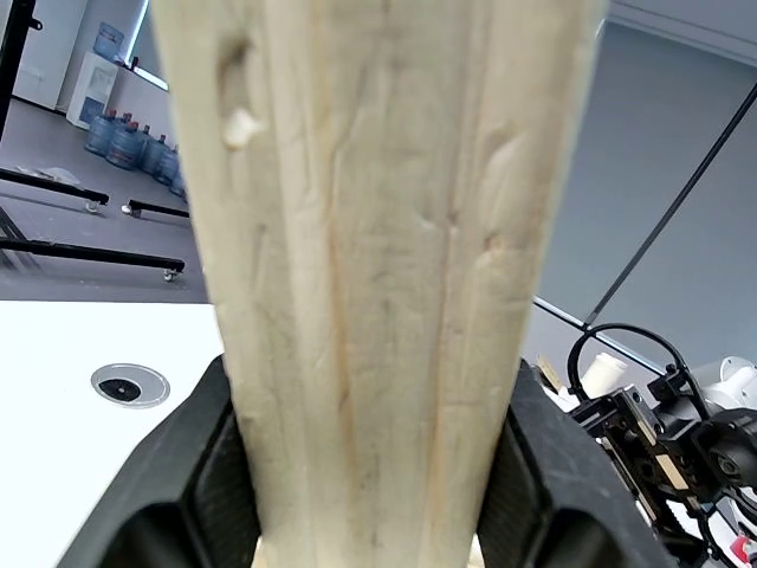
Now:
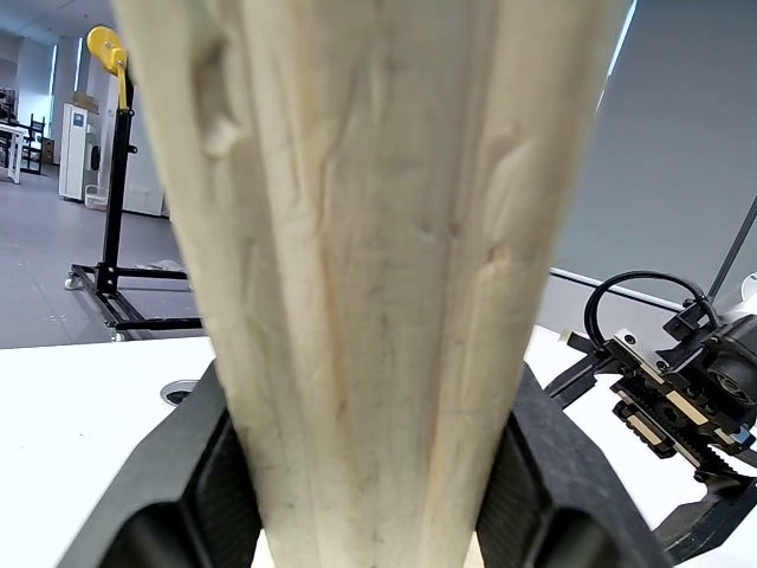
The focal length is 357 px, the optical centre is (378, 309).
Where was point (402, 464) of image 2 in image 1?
moved
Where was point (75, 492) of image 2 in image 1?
[1, 520]
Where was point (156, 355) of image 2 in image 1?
[81, 326]
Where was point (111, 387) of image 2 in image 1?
[28, 369]
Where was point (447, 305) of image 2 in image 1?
moved
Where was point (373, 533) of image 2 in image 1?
moved
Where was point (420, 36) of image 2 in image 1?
moved
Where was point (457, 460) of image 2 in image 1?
moved
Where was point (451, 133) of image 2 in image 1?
moved
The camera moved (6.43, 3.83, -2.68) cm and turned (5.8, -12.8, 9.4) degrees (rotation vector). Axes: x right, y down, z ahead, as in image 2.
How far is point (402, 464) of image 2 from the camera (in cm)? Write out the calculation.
Same point in image 1: it moved, so can't triangulate
Depth ≈ 6.1 cm
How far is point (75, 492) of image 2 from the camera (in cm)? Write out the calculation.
Same point in image 1: (1, 520)
Lens distortion: too large to triangulate
Depth ≈ 23.0 cm
